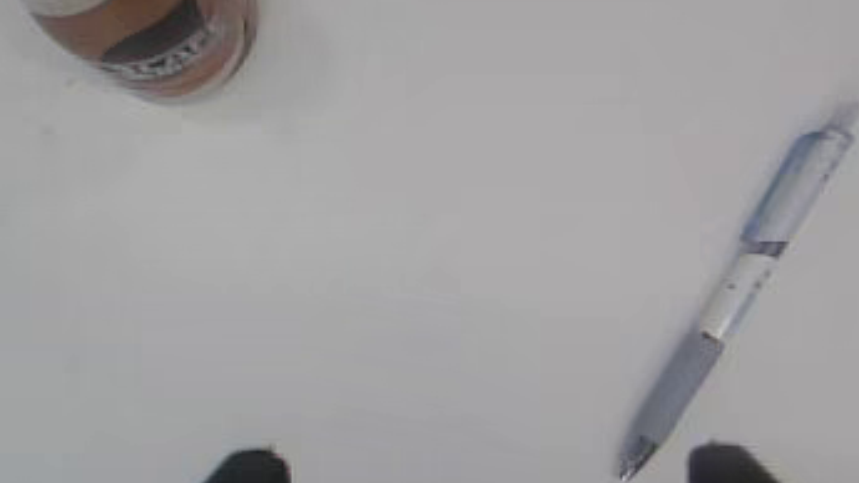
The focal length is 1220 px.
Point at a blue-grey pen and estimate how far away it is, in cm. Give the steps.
Location: (817, 153)
Edge pixels: (621, 474), (842, 113)
Size in pixels = sqrt((842 - 621)^2 + (474 - 113)^2) = 423 px
Physical size: about 14.4 cm
Depth = focal length * physical size / size in pixels = 1220 * 14.4 / 423 = 41.5 cm
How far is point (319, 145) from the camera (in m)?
0.422
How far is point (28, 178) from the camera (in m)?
0.421
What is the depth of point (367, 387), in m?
0.415
